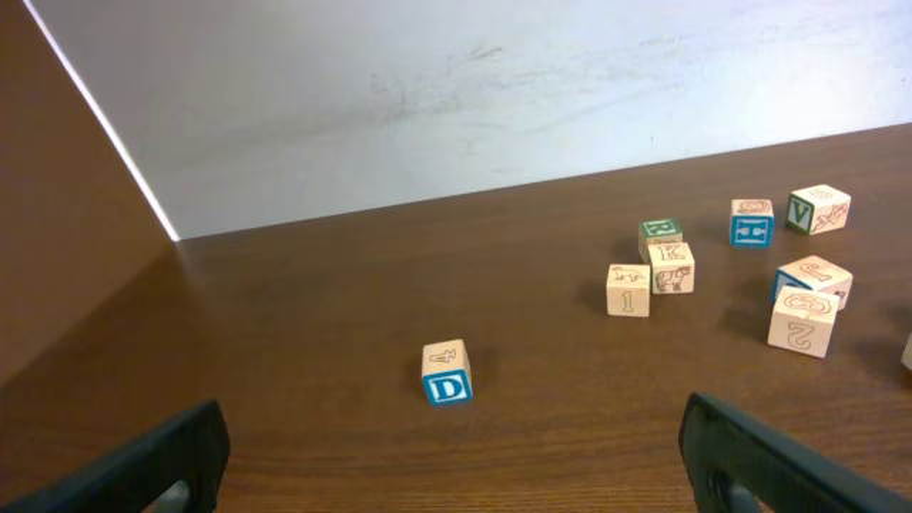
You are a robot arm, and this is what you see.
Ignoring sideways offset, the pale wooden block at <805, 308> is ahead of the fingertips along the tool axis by 0.170 metres.
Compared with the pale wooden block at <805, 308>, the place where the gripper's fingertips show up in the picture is lower.
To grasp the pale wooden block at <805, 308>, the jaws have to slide right.
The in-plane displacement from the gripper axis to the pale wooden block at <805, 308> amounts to 0.215 metres right and 0.081 metres down.
